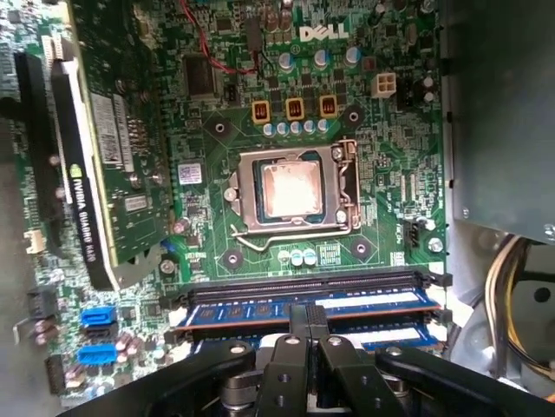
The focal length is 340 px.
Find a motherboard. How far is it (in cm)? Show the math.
Pixel: (263, 143)
Opposite edges: (24, 204), (442, 193)
Size in pixels = sqrt((442 - 24)^2 + (204 - 193)^2) = 418 px
Physical size ≈ 24.3 cm
Distance = focal length * physical size / size in pixels = 340 * 24.3 / 418 = 19.8 cm
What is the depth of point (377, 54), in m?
0.187
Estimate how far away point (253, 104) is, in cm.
18.3
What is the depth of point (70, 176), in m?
0.127
